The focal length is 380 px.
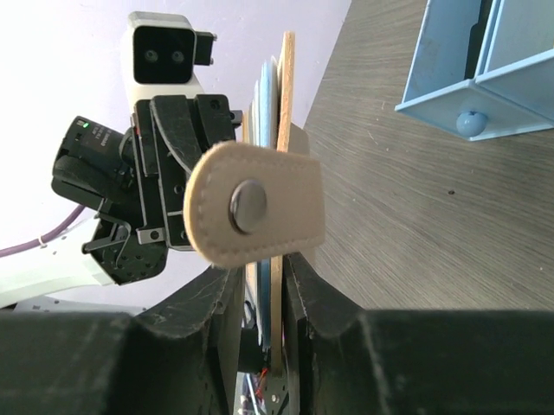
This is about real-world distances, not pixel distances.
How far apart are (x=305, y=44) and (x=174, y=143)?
0.561 meters

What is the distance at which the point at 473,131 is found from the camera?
26.4cm

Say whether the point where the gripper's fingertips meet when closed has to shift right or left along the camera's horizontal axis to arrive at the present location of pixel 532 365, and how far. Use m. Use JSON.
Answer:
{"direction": "right", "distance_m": 0.028}

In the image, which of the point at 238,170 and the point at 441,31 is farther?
the point at 441,31

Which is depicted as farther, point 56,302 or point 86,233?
point 56,302

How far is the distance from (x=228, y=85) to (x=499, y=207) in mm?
544

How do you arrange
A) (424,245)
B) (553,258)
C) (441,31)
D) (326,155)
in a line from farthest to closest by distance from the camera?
(326,155) → (424,245) → (441,31) → (553,258)

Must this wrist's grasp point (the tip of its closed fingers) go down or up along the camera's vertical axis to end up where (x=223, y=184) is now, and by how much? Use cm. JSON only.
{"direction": "up", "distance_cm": 2.2}

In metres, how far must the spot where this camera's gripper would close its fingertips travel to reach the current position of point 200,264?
0.696

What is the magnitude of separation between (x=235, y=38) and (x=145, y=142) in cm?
50.6

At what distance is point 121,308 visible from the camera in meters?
0.790

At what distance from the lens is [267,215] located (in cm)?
8.0

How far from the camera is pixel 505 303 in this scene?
0.246 metres

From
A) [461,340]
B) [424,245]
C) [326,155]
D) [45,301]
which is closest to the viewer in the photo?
[461,340]

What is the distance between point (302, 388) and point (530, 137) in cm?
27.6

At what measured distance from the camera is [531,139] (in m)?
0.261

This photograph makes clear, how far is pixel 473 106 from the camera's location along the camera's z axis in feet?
0.815

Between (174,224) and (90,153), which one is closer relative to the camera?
(174,224)

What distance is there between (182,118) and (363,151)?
0.286 metres

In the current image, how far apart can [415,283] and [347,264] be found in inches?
4.35

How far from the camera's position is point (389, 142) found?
1.378ft

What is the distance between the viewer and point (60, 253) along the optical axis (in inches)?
14.14

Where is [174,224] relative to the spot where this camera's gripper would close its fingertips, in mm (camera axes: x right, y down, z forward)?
(-60, -6, 89)

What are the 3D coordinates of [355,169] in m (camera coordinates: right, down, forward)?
(0.098, -0.047, 0.473)

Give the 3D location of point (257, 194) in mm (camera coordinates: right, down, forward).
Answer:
(-4, -3, 77)

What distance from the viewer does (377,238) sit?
0.391 meters

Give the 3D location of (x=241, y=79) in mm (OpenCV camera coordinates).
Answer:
(-66, -239, 698)
